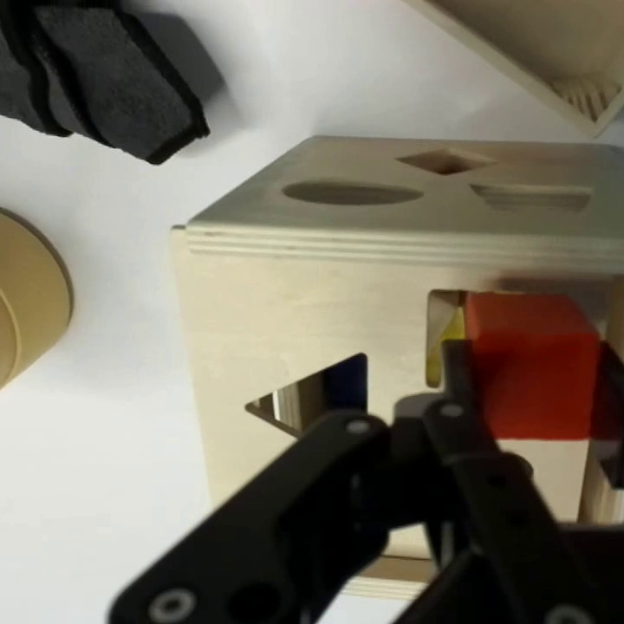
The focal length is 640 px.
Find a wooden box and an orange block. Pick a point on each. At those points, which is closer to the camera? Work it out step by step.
Wooden box: at (330, 258), depth ≈ 19.1 cm
Orange block: at (535, 339), depth ≈ 15.6 cm
Depths: 15.6 < 19.1
Answer: orange block
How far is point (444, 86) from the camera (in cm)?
28.9
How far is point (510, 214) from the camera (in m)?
0.20
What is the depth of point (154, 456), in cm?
40.6
